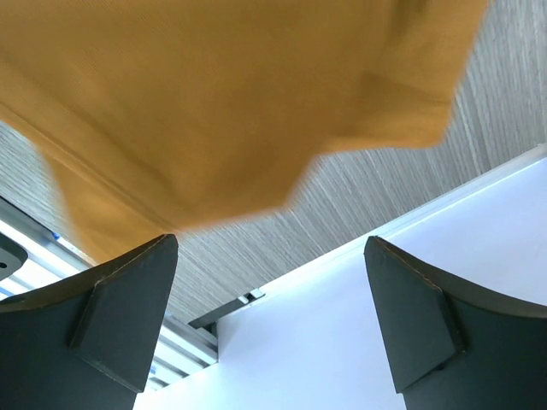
camera range to the surface at (483, 231) (inches)	11.9
farther from lens, the surface at (312, 143) or the surface at (496, 377)	surface at (312, 143)
distance camera to the surface at (180, 178) (inches)	8.7
the surface at (337, 209) depth value (inches)	10.4
camera depth of the surface at (441, 297) (inches)	3.2
